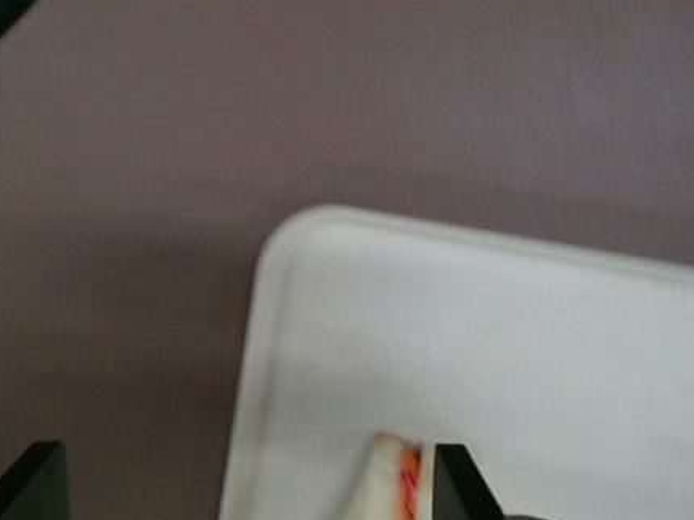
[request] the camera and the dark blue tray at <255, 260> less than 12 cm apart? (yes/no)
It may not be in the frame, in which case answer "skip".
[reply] skip
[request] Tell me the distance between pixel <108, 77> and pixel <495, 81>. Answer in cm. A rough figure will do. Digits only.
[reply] 17
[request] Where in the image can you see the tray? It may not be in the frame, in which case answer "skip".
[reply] <556, 339>
